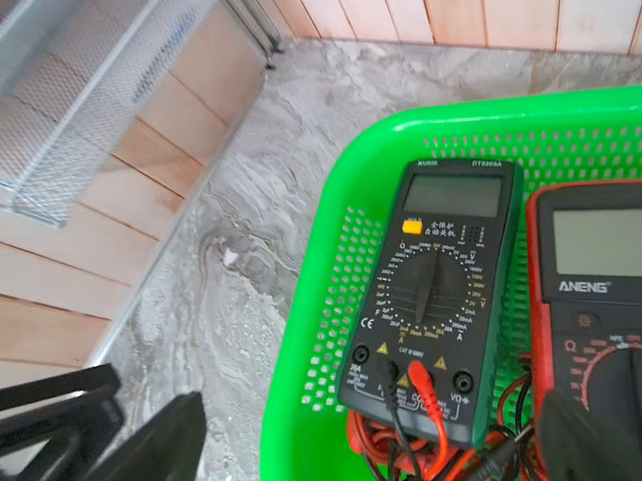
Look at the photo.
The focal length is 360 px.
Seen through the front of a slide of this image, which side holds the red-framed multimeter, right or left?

right

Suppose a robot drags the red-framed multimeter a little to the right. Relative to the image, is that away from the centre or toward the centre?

away from the centre

